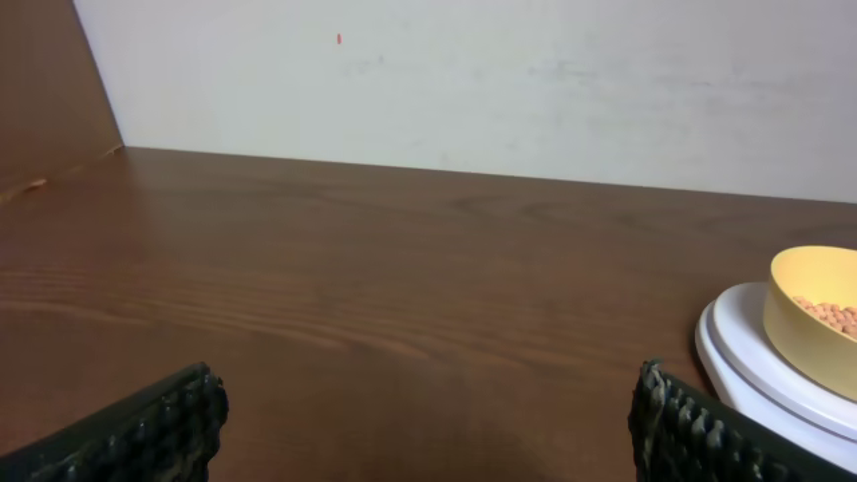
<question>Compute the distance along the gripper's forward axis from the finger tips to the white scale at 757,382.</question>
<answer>13.6 cm in the pointing direction.</answer>
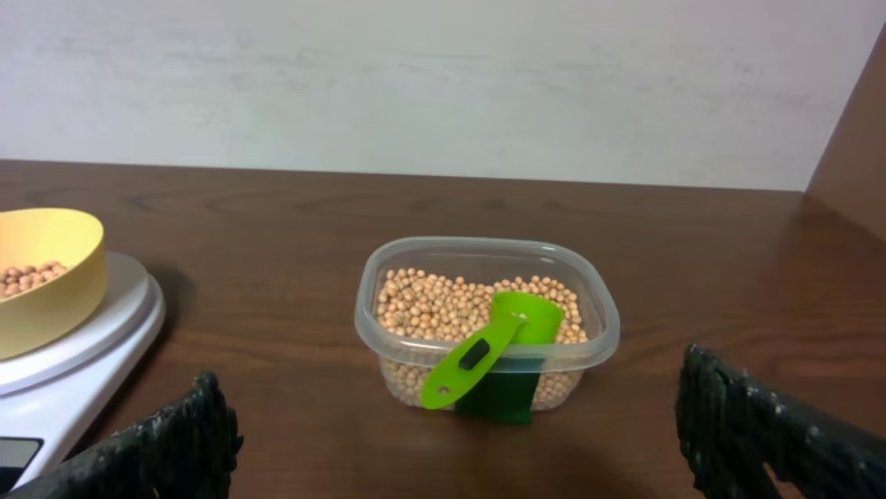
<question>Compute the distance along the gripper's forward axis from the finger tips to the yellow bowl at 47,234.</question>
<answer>22.1 cm in the pointing direction.</answer>
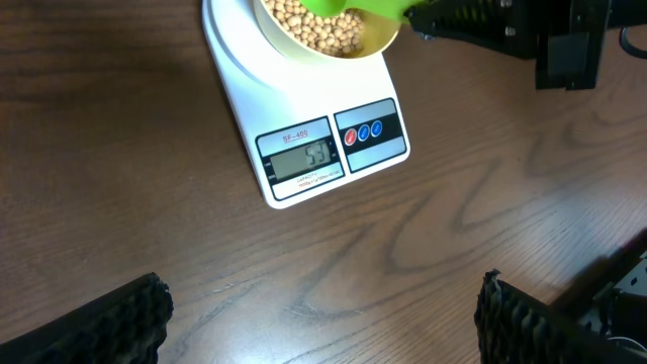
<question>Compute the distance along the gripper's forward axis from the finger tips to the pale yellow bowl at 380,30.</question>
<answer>21.8 cm in the pointing direction.</answer>
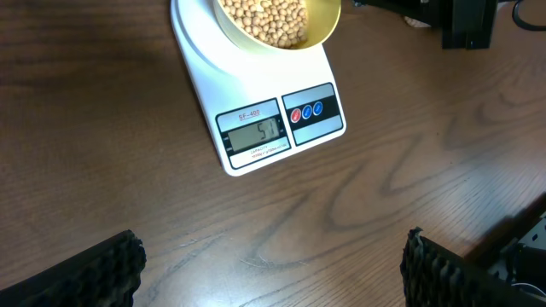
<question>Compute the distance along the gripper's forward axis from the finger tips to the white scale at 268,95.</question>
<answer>21.2 cm in the pointing direction.</answer>
